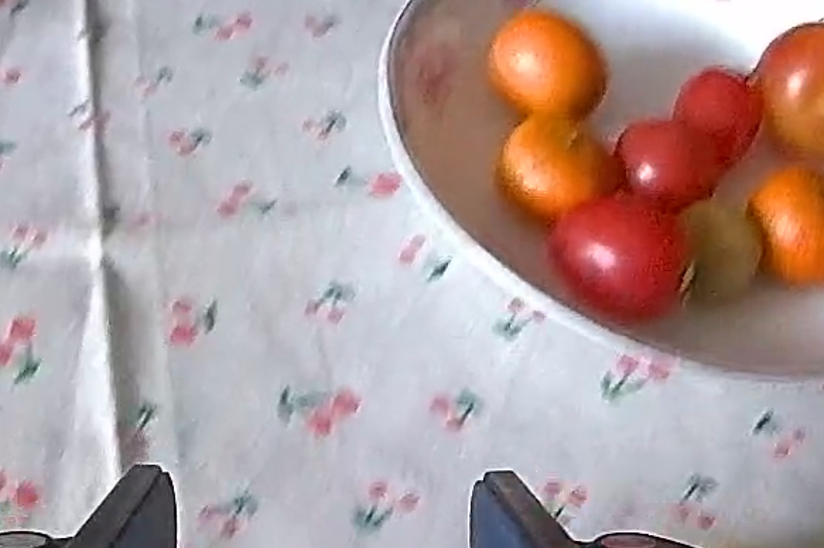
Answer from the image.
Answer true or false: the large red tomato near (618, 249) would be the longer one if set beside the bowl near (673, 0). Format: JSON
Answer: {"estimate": "false"}
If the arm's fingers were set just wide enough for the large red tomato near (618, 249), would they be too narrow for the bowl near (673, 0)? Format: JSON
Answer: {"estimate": "yes"}
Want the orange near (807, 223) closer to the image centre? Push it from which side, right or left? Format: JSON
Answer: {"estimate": "right"}
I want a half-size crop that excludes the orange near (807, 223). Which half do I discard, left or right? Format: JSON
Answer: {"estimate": "right"}
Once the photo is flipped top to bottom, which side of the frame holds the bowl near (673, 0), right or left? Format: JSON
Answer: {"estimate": "right"}
